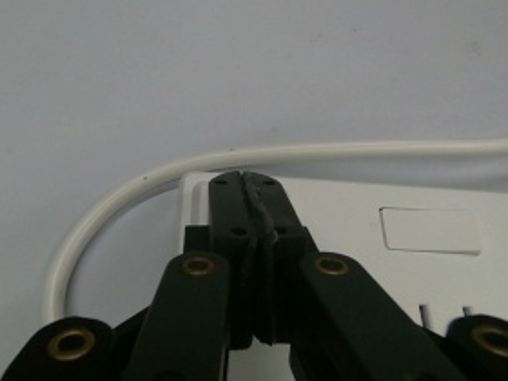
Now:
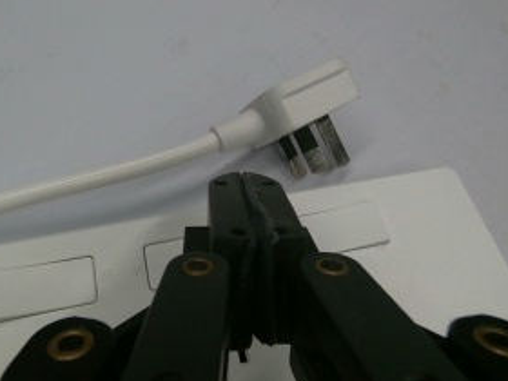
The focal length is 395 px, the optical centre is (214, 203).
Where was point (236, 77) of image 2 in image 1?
out of view
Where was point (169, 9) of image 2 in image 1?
[460, 11]
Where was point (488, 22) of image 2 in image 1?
out of view
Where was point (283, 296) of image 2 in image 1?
on the gripper
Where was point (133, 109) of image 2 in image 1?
[434, 96]
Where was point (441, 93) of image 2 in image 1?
out of view
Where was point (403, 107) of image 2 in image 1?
out of view
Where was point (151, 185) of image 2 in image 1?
[457, 168]
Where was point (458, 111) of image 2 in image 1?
out of view
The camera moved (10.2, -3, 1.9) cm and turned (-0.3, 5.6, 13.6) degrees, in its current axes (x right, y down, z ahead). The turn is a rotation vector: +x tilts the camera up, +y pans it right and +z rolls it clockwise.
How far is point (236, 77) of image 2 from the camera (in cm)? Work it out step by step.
Same point in image 1: out of view, so can't triangulate
Estimated depth ≈ 17.6 cm
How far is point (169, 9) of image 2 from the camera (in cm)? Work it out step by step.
Same point in image 1: (460, 11)
Lens distortion: small
Corrected for the turn = (460, 11) rotated by (0.3, -5.6, -13.6) degrees = (362, -28)
Parallax in x = 362 − 169 = 193 px
Pixels from centre = 362 − 214 = 148 px
Depth = (focal length × move right − pixels from centre × move ahead) / parallax = (395 × 10.2 − 148 × 1.9) / 193 = (4029 − 281.2) / 193 = 3747.8 / 193 = 19.4 cm
